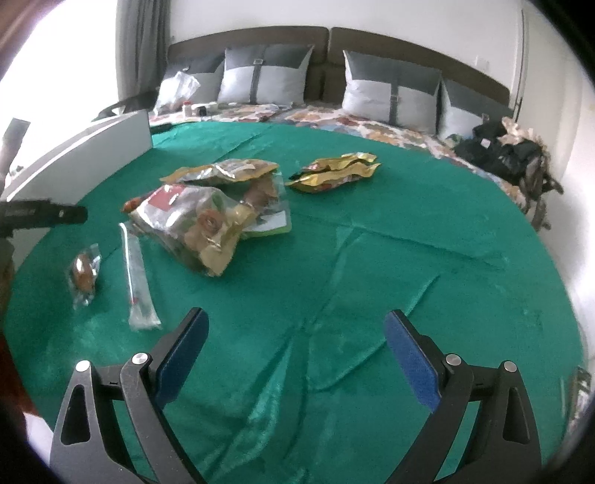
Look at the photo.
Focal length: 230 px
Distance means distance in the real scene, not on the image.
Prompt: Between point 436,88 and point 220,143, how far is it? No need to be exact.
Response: 125 centimeters

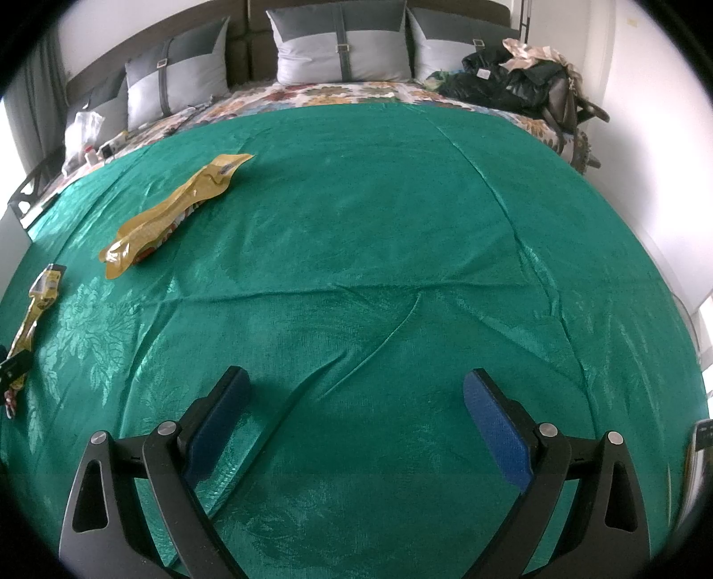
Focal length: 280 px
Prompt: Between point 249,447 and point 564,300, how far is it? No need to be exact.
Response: 19 centimeters

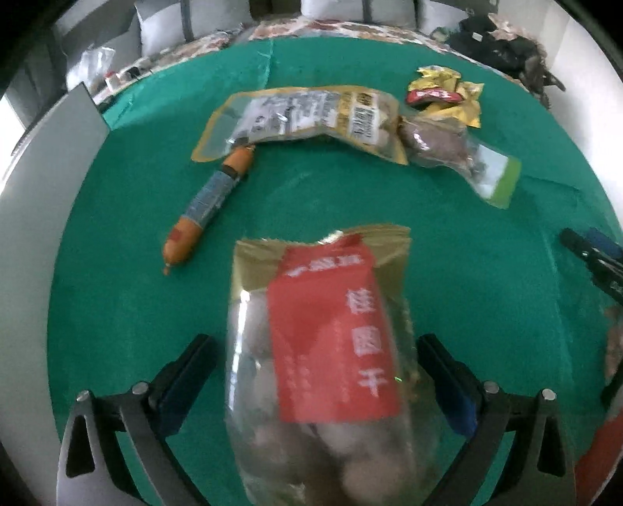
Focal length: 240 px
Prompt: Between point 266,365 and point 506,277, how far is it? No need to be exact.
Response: 16 centimeters

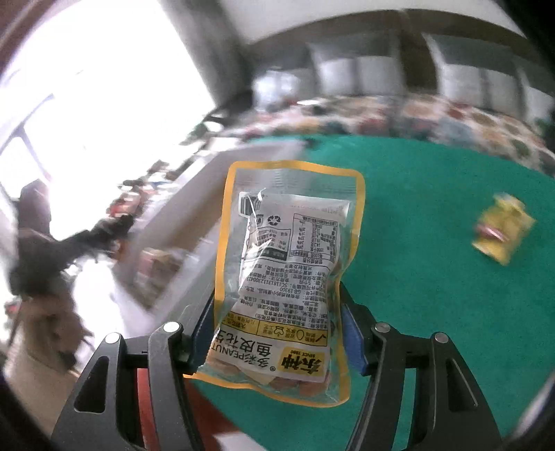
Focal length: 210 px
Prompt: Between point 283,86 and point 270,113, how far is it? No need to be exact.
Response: 22 centimeters

